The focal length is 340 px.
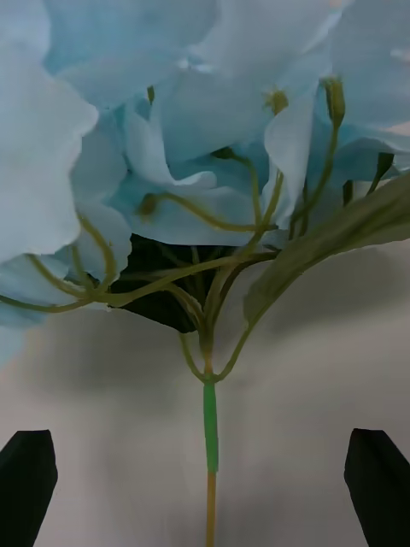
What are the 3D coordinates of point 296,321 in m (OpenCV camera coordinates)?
(0.038, 0.020, 0.136)

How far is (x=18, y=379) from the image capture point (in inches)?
5.29

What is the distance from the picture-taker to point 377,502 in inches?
3.41

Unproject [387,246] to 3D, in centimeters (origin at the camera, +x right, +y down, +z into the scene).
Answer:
(7.6, -1.1, 13.8)

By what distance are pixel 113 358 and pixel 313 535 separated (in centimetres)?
10.5

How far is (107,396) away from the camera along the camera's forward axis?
5.27 inches

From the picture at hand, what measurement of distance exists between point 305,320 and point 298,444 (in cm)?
5.0

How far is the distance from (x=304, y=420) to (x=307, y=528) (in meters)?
0.042

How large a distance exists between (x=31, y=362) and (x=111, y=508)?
0.066 meters

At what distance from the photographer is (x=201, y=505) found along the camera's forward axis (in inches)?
5.14

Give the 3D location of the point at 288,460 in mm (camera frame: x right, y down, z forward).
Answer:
(34, 74, 132)

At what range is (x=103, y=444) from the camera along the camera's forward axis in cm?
13.2

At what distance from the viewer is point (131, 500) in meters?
0.131

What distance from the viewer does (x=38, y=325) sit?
0.136 metres

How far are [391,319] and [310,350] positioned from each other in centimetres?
3.6

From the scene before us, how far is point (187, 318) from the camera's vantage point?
116 millimetres

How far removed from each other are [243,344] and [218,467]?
4.9 centimetres

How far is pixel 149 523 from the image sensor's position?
0.130 m
